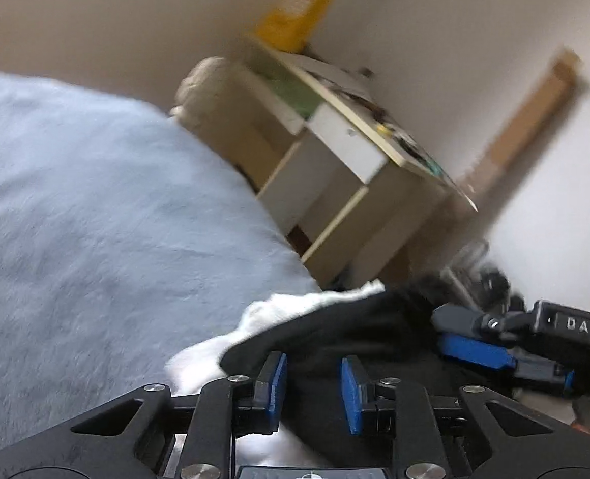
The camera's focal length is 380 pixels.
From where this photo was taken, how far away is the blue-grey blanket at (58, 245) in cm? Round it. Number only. 29
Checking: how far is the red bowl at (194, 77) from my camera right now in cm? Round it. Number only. red bowl not visible
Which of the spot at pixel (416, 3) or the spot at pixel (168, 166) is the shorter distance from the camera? spot at pixel (168, 166)
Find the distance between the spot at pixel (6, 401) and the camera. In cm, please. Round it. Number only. 17
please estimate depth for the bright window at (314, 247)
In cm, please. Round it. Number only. not in frame
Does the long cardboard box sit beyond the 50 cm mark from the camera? yes
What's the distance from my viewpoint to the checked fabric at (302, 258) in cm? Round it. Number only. not visible
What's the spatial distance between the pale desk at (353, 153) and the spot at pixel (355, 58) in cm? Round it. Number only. 70
